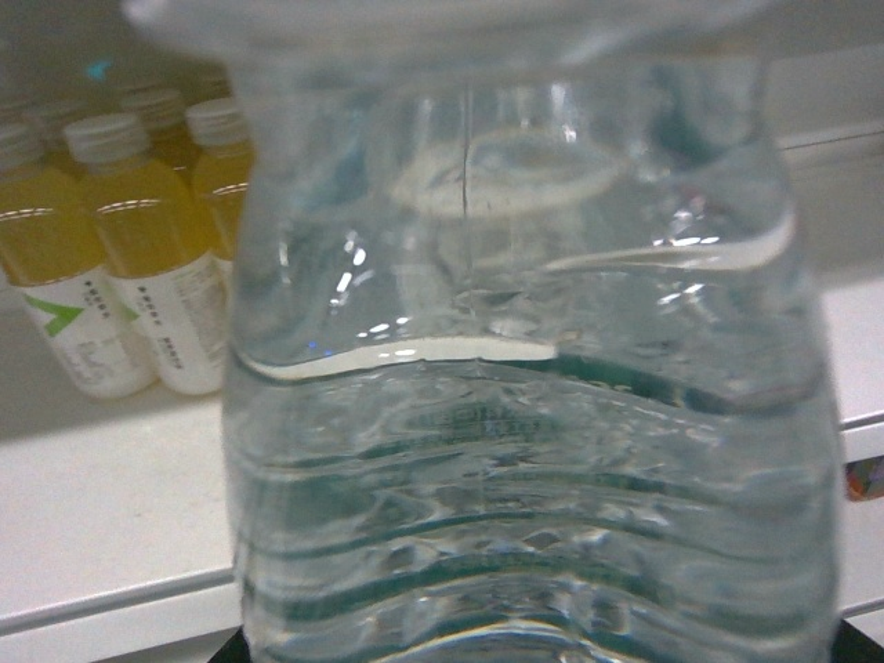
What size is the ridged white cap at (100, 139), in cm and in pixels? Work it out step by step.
Actual span ≈ 4.1 cm
Edge pixels: (70, 149), (143, 127)
Span in the image = √((143 − 70)² + (149 − 127)²) = 76 px
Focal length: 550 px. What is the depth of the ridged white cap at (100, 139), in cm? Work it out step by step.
Depth = focal length × actual span ÷ span in the image = 550 × 4.1 ÷ 76 = 29.7 cm
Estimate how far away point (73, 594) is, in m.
0.273
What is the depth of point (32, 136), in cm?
31.6
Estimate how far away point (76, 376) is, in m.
0.378
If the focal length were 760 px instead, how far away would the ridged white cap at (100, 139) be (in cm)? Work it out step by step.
Depth = focal length × actual span ÷ span in the image = 760 × 4.1 ÷ 76 = 41.0 cm
